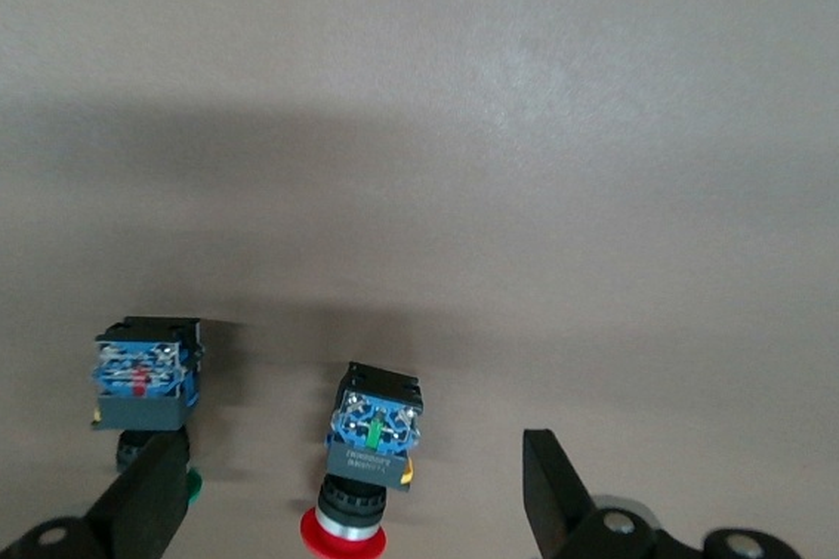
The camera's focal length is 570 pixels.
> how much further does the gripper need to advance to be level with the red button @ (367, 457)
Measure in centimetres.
6.6 centimetres from the fingertips.
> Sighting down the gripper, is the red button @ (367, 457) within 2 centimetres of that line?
no
